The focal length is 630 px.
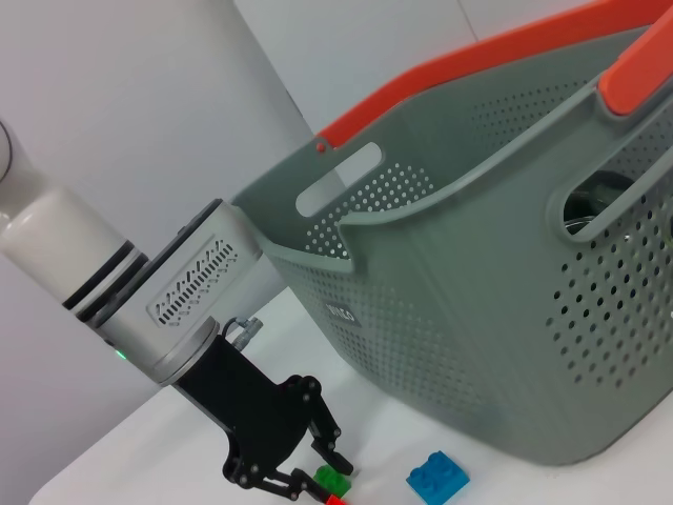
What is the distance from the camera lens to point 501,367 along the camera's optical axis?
34.6 centimetres

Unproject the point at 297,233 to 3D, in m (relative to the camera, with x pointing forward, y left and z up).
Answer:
(0.627, 0.045, 0.023)

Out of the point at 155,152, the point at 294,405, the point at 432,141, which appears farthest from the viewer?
the point at 155,152

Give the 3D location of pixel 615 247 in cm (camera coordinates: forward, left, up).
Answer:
(34.6, -14.7, 0.5)

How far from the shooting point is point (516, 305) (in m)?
0.33

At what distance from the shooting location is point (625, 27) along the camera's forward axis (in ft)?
1.40

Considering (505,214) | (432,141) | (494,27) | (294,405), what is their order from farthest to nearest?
(432,141) → (494,27) → (294,405) → (505,214)

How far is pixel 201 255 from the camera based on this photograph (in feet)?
1.39

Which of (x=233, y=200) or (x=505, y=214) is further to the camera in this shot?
(x=233, y=200)

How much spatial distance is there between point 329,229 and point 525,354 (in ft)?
1.10

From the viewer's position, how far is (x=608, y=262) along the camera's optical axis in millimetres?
343

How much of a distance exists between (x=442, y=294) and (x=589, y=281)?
80mm

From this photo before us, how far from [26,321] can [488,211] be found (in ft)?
2.15

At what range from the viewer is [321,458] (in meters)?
0.51

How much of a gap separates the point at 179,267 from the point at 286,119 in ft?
1.75

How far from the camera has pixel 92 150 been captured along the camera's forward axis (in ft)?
2.57

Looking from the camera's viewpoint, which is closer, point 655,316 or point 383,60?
point 655,316

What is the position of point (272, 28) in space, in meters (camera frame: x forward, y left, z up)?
(0.827, 0.090, 0.293)

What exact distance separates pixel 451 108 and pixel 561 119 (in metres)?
0.33

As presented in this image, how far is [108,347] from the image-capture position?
2.679 ft

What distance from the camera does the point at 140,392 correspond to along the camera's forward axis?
84.2 centimetres

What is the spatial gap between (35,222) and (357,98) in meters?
0.48

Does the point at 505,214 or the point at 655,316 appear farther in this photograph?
the point at 655,316
